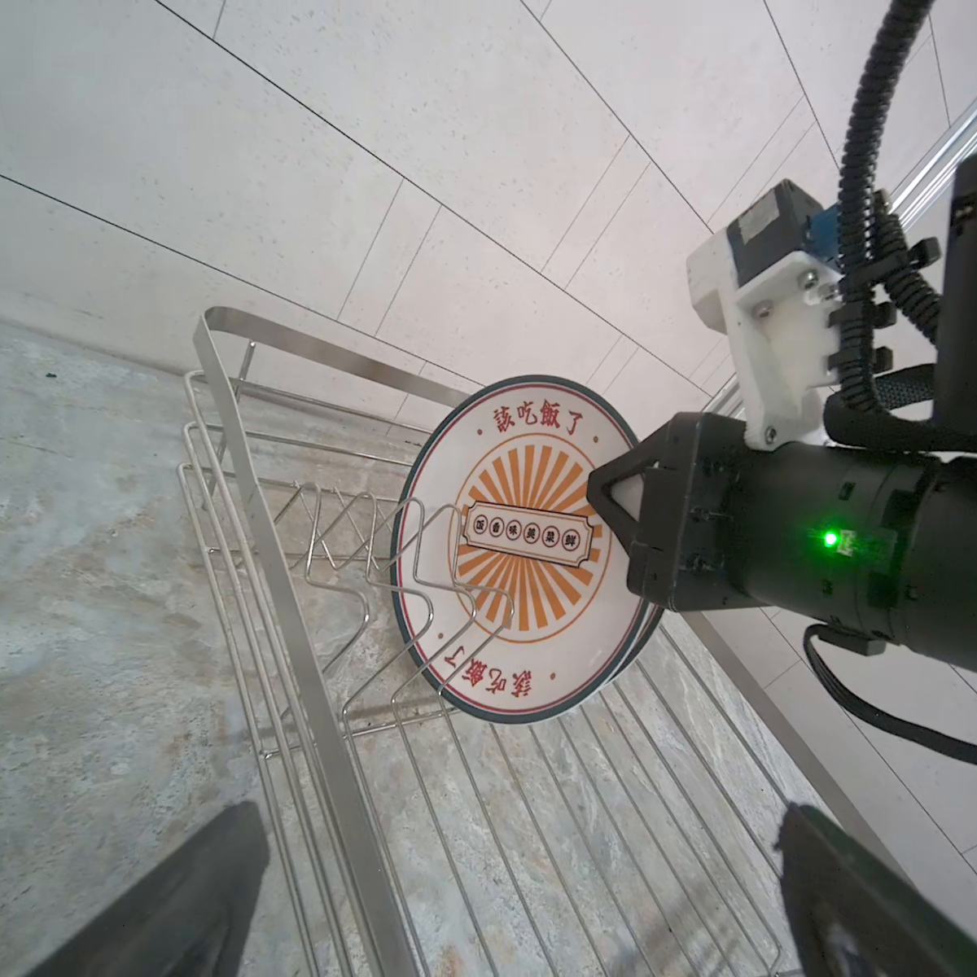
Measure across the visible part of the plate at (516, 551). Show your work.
Actual size ≈ 18.4 cm
Edges: (497, 384), (540, 719)
Size in pixels = √((540 − 497)² + (719 − 384)²) = 338 px
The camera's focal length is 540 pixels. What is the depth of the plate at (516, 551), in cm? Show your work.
Distance from the camera = focal length × actual size / size in pixels = 540 × 18.4 / 338 = 29.4 cm
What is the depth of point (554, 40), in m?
0.403
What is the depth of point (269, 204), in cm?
39.2
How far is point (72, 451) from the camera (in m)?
0.305
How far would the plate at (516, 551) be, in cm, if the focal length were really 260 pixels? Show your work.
Distance from the camera = focal length × actual size / size in pixels = 260 × 18.4 / 338 = 14.2 cm
